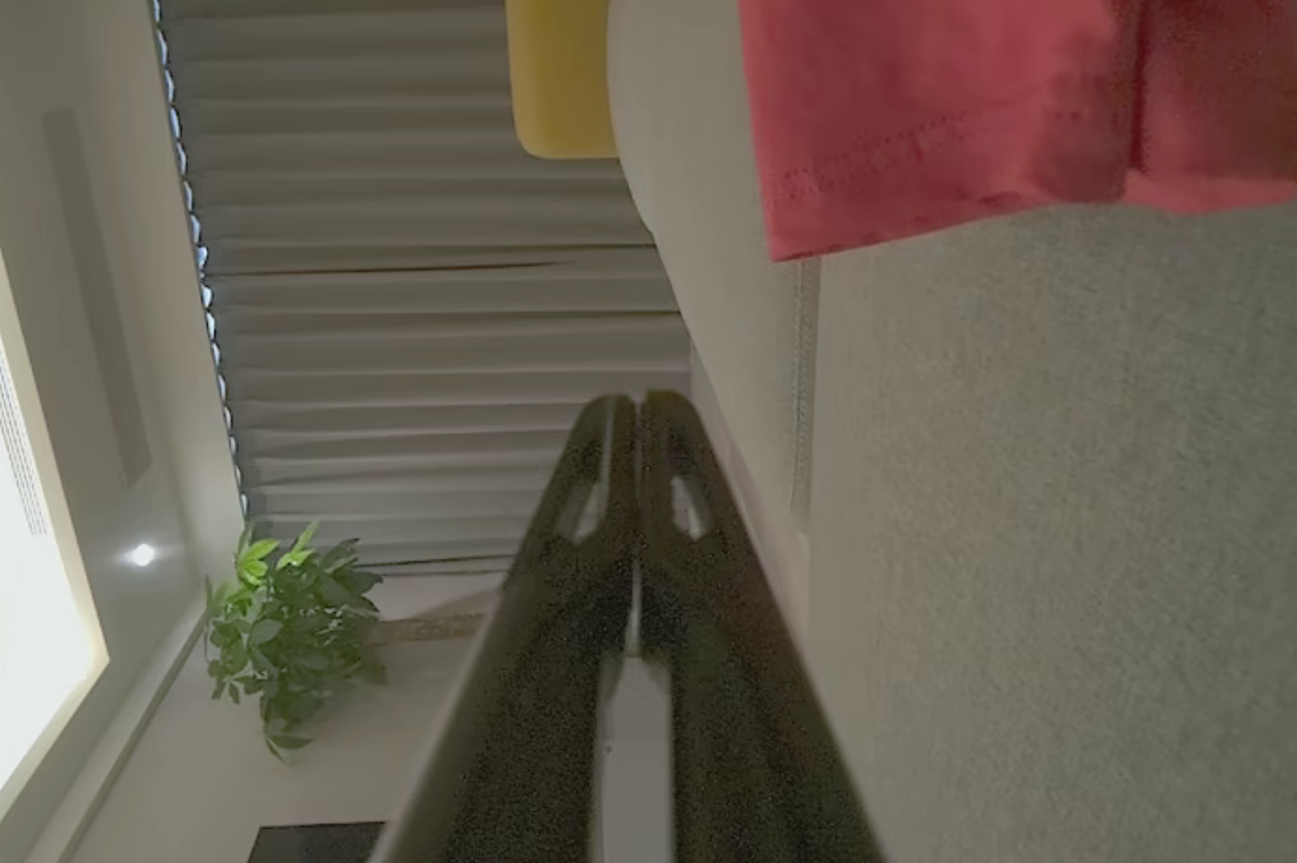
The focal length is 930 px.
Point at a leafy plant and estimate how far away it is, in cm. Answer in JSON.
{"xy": [289, 614], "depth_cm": 351.8}
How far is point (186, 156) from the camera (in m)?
3.778
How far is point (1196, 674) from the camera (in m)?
0.170
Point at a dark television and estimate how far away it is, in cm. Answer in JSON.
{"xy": [305, 862], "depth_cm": 287.2}
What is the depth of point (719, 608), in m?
0.073
